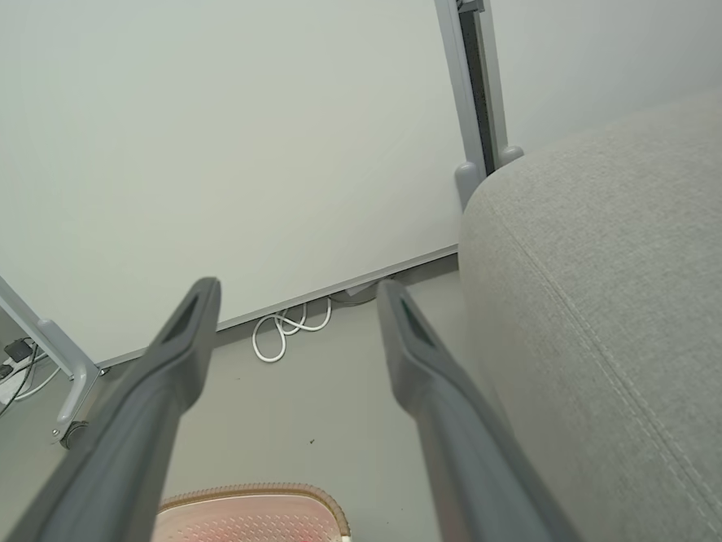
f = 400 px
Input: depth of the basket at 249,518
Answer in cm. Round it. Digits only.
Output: 47
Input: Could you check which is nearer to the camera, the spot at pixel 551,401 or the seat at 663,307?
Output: seat at 663,307
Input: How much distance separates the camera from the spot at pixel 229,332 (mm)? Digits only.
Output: 954
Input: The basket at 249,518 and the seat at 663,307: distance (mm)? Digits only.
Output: 473
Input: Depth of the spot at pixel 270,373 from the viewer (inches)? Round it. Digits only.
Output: 32
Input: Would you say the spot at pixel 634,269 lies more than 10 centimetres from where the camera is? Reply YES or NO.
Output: YES.
